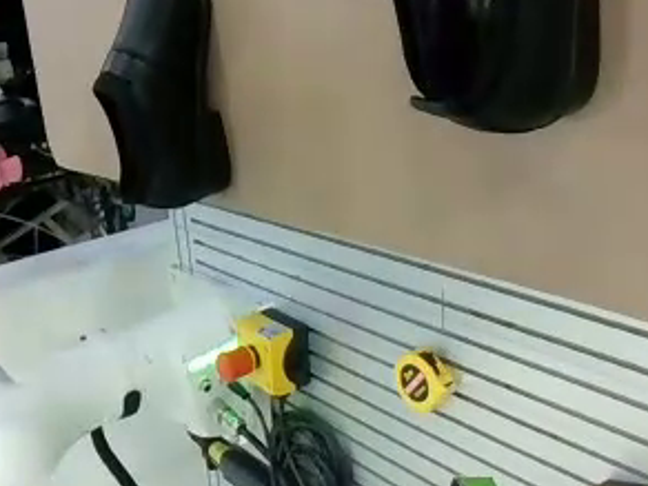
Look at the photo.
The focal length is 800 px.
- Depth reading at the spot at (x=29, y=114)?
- 1.95 meters.
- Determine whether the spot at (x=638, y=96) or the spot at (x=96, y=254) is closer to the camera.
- The spot at (x=638, y=96).
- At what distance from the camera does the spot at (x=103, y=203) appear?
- 3.50 meters.
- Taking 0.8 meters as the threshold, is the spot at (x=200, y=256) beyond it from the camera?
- Yes.
